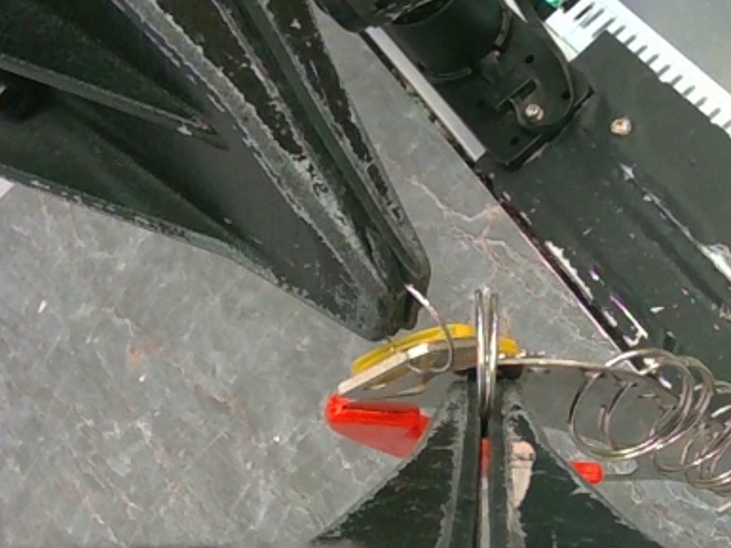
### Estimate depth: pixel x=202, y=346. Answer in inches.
Around 22.5 inches

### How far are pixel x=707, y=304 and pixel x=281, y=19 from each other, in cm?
Around 32.9 centimeters

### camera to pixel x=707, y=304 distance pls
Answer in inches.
Around 15.2 inches

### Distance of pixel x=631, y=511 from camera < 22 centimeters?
No

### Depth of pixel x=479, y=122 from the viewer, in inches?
Around 19.6 inches

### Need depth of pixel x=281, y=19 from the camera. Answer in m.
Around 0.115 meters

